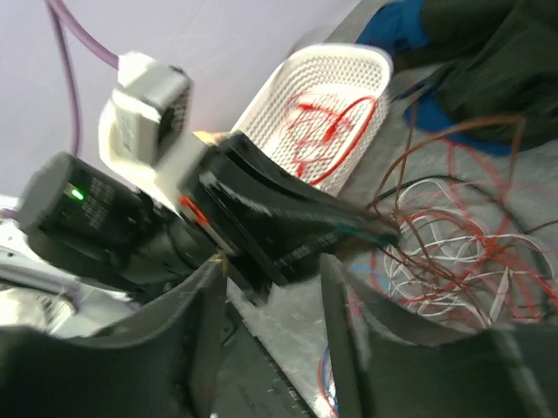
Q: Measured from the camera, is the spot at pixel (270,235) farther than the spot at pixel (37,45)? True or false?
A: false
Q: Straight-line distance, the spot at pixel (543,153) to the spot at pixel (37,45)? (in cm) Number only.
A: 75.4
Q: The spot at pixel (543,153) closer than 70 centimeters to the lens? True or false?
A: true
Q: Which is closer to the camera if you compare the spot at pixel (182,286) and the spot at pixel (524,276)?
A: spot at pixel (182,286)
Q: depth of the spot at pixel (494,164)
(in cm) Number only.
A: 47.5
